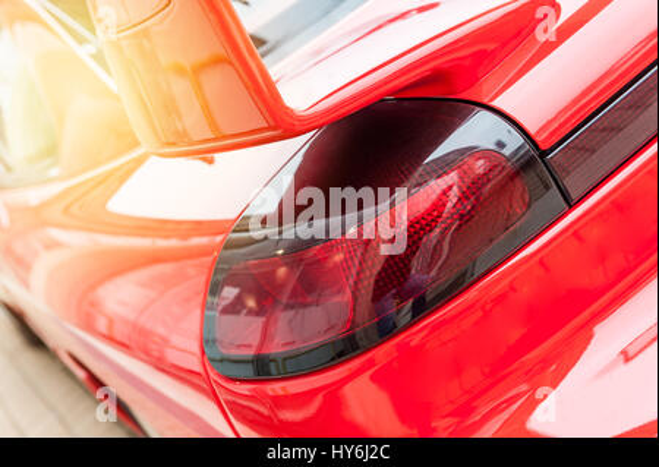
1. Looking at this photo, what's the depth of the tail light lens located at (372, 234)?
27.9 inches
